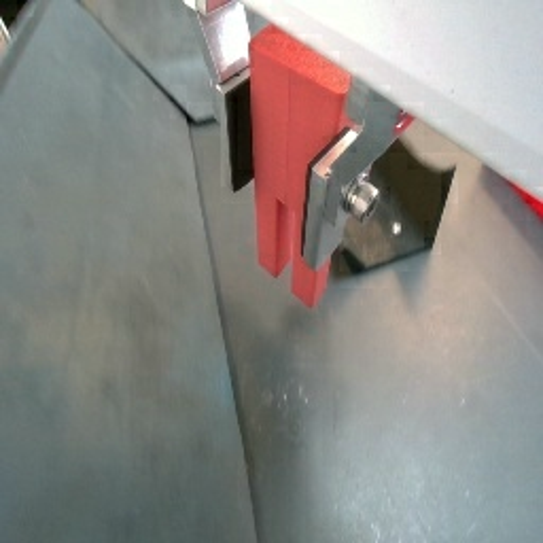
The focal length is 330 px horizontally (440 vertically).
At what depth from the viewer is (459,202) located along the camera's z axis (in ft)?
1.229

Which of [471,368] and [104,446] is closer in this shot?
[104,446]

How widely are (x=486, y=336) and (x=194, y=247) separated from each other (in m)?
0.277

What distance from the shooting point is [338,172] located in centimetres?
10.4

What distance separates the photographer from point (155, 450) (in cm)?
19.8

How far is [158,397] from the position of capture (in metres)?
0.218

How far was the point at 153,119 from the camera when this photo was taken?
0.437m

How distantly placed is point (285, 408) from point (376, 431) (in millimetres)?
71

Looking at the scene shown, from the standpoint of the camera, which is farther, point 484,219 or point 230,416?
point 484,219

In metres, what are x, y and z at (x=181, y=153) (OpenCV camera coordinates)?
(-0.111, -0.117, 0.437)

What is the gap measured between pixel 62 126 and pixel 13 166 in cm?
7.6

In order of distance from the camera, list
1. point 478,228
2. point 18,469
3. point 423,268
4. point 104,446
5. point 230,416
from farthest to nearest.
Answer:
point 478,228, point 423,268, point 230,416, point 104,446, point 18,469

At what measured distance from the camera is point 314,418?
0.260 metres

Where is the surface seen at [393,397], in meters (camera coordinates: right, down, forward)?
(0.102, 0.076, 0.263)

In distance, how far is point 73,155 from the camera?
0.292m

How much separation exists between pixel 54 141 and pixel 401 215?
34.4cm

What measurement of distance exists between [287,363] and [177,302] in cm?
10.2

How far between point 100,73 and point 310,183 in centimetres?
40.6

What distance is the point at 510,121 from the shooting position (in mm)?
54

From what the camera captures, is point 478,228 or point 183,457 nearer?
point 183,457

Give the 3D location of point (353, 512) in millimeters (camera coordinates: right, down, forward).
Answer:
(60, 123, 224)

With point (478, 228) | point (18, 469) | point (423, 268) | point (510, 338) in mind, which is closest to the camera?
point (18, 469)

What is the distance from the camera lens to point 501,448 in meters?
0.236
